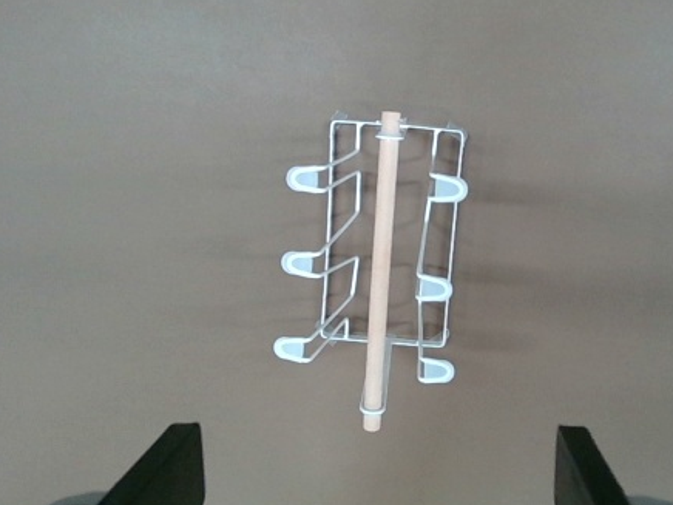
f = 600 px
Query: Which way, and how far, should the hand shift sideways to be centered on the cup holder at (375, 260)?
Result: Should be 21 mm left.
